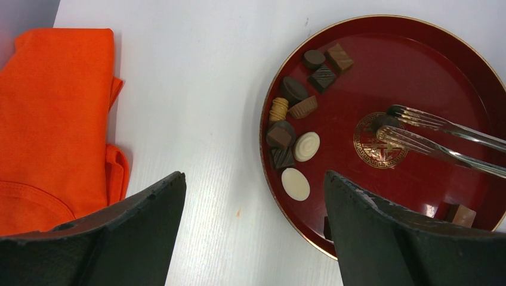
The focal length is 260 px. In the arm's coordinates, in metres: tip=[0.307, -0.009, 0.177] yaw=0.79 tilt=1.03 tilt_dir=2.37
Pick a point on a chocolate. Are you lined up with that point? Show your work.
Chocolate: pixel (307, 146)
Spot straight below the gripper: (256, 179)
Error right in the picture ≈ 0.060 m
Error up in the picture ≈ 0.039 m
Picture right, in the arm's axes = (cos(yaw), sin(yaw)) = (cos(0.79), sin(0.79)) = (0.704, 0.710)
Picture up, in the arm's axes = (-sin(yaw), cos(yaw)) = (-0.710, 0.704)
Move = error right × picture right + error up × picture up = 0.060 × (0.704, 0.710) + 0.039 × (-0.710, 0.704) = (0.015, 0.070) m
Goal = tip + move = (0.307, -0.009) + (0.015, 0.070) = (0.322, 0.061) m
Distance to move = √(0.015² + 0.070²) = 0.072 m
Lined up (within 0.02 m)? 0.072 ≥ 0.02, so no
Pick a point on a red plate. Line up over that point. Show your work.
Red plate: pixel (417, 53)
Spot straight below the gripper: (256, 179)
Error right in the picture ≈ 0.209 m
Error up in the picture ≈ 0.160 m
Picture right, in the arm's axes = (cos(yaw), sin(yaw)) = (cos(0.79), sin(0.79)) = (0.704, 0.710)
Picture up, in the arm's axes = (-sin(yaw), cos(yaw)) = (-0.710, 0.704)
Move = error right × picture right + error up × picture up = 0.209 × (0.704, 0.710) + 0.160 × (-0.710, 0.704) = (0.034, 0.261) m
Goal = tip + move = (0.307, -0.009) + (0.034, 0.261) = (0.341, 0.252) m
Distance to move = √(0.034² + 0.261²) = 0.263 m
Lined up before the move (within 0.02 m)? 0.263 ≥ 0.02, so no
